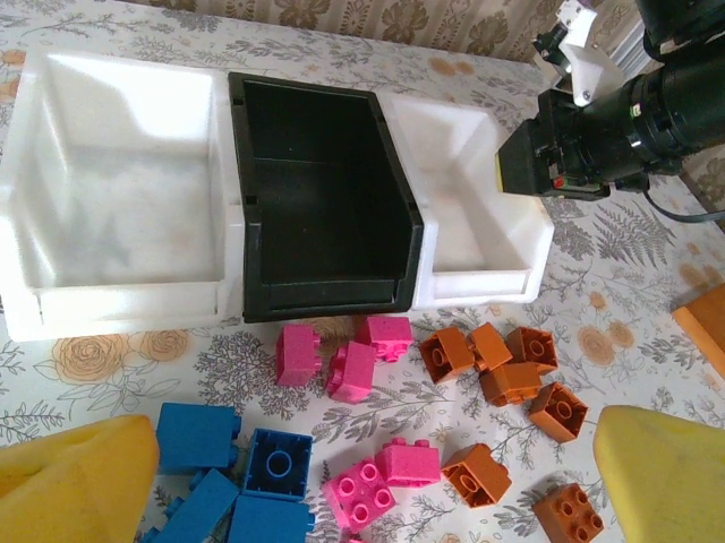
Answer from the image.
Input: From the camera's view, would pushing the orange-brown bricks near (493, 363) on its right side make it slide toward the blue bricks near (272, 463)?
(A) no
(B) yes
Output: B
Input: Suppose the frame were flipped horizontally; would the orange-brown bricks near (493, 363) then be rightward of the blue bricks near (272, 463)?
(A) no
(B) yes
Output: A
